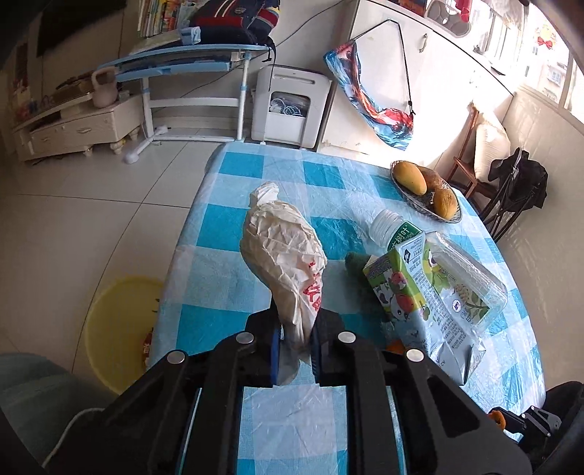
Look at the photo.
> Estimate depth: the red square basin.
I can't answer that: there isn't a red square basin in the photo.
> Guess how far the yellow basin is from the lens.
~0.32 meters
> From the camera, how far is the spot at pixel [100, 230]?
~0.65 meters
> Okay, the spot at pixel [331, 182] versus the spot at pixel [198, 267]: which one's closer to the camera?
the spot at pixel [198, 267]
